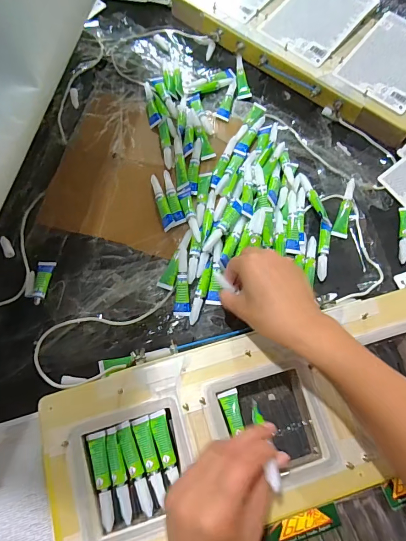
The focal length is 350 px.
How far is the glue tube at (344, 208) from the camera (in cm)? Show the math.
Endpoints: (352, 177), (342, 238)
Actual span ≈ 8.2 cm
Span in pixels = √((352 - 342)² + (238 - 177)²) = 62 px
Distance from the camera = focal length · actual span / span in pixels = 350 · 8.2 / 62 = 46.3 cm
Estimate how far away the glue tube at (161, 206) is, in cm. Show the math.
Endpoints: (152, 175), (169, 229)
Actual span ≈ 7.3 cm
Span in pixels = √((169 - 152)² + (229 - 175)²) = 57 px
Distance from the camera = focal length · actual span / span in pixels = 350 · 7.3 / 57 = 44.8 cm
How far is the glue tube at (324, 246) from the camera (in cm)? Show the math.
Endpoints: (326, 218), (320, 282)
Actual span ≈ 8.1 cm
Span in pixels = √((326 - 320)² + (282 - 218)²) = 64 px
Distance from the camera = focal length · actual span / span in pixels = 350 · 8.1 / 64 = 44.3 cm
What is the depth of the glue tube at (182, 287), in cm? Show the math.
Endpoints: (182, 248), (182, 317)
Actual span ≈ 8.2 cm
Span in pixels = 317 - 248 = 69 px
Distance from the camera = focal length · actual span / span in pixels = 350 · 8.2 / 69 = 41.6 cm
